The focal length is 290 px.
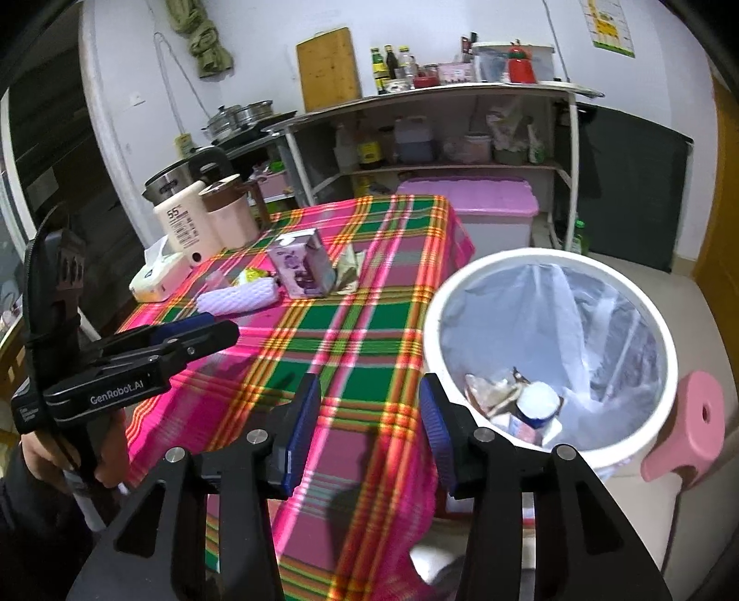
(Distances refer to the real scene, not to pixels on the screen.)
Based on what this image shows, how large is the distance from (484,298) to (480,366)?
0.246 ft

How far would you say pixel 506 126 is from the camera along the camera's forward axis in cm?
80.7

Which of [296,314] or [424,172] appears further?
[424,172]

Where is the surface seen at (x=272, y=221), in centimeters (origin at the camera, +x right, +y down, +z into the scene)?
(-19.9, -18.9, 55.8)

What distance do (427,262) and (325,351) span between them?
0.507ft

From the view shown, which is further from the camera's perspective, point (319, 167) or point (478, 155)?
point (319, 167)

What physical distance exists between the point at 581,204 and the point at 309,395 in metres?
1.319

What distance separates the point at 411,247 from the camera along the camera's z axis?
0.350 metres

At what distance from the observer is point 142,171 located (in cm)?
94.2

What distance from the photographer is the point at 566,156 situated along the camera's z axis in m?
0.775

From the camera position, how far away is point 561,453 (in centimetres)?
6.2

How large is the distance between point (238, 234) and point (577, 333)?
565 millimetres

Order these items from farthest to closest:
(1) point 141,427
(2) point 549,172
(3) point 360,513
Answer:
1. (2) point 549,172
2. (1) point 141,427
3. (3) point 360,513

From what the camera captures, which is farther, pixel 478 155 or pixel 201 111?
pixel 201 111

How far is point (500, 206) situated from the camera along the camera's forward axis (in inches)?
31.06

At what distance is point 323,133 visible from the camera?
112.1 cm

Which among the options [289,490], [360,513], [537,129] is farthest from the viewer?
[537,129]

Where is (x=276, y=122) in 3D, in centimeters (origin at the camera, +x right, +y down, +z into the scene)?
(-40.5, -84.2, 101.9)

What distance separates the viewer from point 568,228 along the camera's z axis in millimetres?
764

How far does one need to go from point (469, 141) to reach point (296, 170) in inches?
27.42

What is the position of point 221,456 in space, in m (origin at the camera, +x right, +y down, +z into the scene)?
(-0.044, 0.044, 0.070)

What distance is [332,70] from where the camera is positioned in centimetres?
96.8

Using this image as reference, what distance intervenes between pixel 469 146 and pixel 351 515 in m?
1.192
